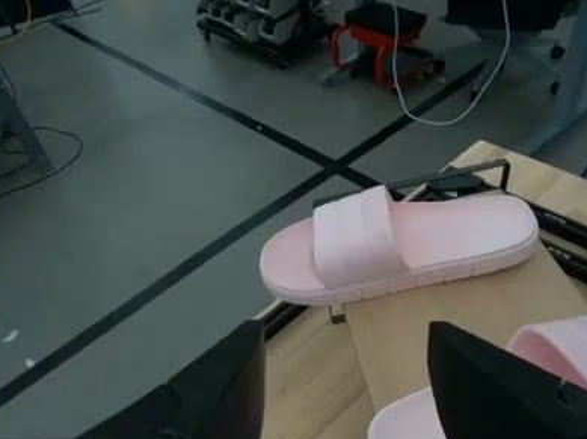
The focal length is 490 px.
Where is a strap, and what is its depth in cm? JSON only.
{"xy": [358, 258], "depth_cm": 40.0}
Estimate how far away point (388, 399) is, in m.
0.366
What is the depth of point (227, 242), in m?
1.967
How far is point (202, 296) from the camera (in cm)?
177.6
